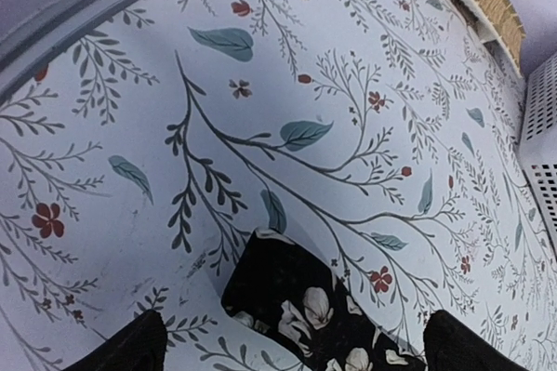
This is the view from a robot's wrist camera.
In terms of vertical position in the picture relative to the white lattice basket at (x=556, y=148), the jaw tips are further down.
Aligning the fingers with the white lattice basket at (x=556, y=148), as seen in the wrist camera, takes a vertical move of 0.3 inches up.
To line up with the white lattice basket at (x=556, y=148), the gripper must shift right.
